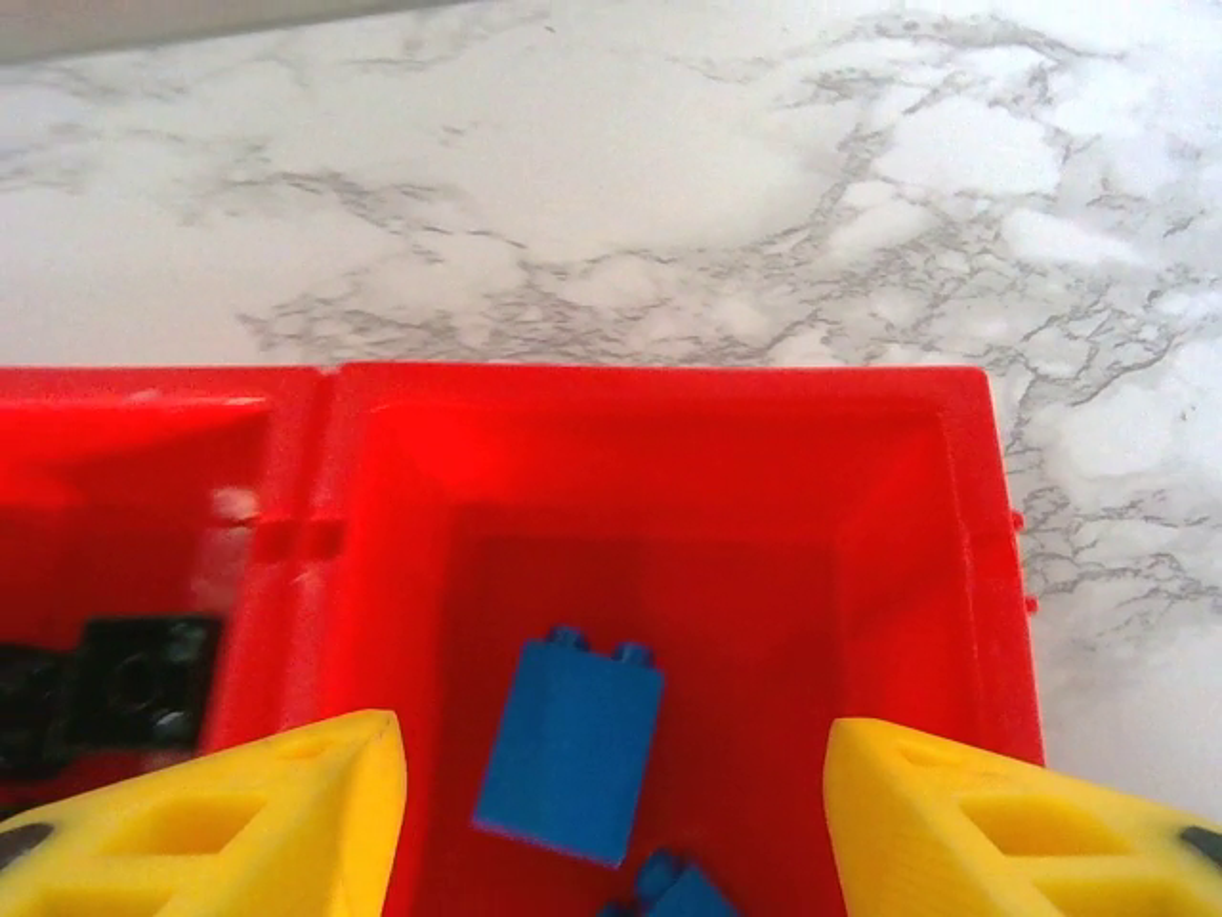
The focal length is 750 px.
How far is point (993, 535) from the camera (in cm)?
12.3
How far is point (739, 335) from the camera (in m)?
0.227
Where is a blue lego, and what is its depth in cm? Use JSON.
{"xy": [571, 746], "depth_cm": 15.5}
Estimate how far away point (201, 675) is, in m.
0.175
